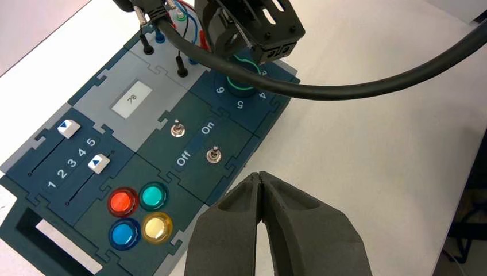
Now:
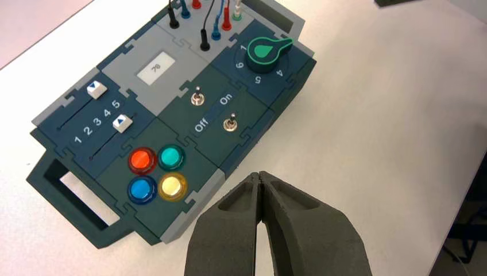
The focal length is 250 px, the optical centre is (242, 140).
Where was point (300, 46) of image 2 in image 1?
[282, 65]
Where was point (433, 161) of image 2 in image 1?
[424, 170]
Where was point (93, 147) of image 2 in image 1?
[68, 191]
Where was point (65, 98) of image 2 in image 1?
[34, 139]
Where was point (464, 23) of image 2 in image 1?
[446, 25]
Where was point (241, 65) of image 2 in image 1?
[222, 89]
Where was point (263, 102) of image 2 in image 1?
[247, 128]
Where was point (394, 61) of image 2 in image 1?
[380, 69]
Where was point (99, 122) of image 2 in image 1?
[73, 163]
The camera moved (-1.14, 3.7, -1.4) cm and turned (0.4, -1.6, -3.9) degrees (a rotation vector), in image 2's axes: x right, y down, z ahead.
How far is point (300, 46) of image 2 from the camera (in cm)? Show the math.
In image 1: (282, 65)
Lens distortion: small
Without the rotation = (282, 65) rotated by (-0.4, 1.6, 3.9) degrees = (294, 70)
Parallax in y = 70 - 46 = 24 px
Pixels from centre = 70 - 140 = -70 px
Depth = (focal length * move down - pixels from centre * move ahead) / parallax = (250 * 3.7 - (-70) * (-1.4)) / 24 = (925 - 98) / 24 = 827 / 24 = 34.5 cm
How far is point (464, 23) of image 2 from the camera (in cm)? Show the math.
In image 1: (446, 25)
Lens distortion: small
Without the rotation = (446, 25) rotated by (-0.4, 1.6, 3.9) degrees = (465, 39)
Parallax in y = 39 - 23 = 16 px
Pixels from centre = 39 - 140 = -101 px
Depth = (focal length * move down - pixels from centre * move ahead) / parallax = (250 * 3.7 - (-101) * (-1.4)) / 16 = (925 - 141.4) / 16 = 783.6 / 16 = 49.0 cm
